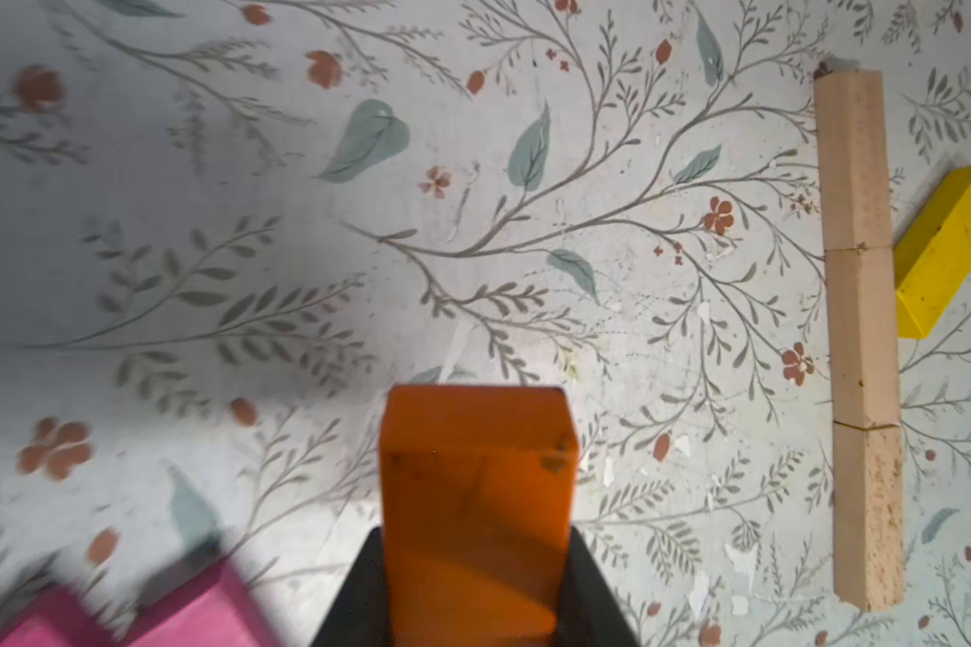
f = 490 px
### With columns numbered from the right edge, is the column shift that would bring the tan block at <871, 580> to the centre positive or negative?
positive

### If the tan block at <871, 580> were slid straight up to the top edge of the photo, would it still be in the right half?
yes

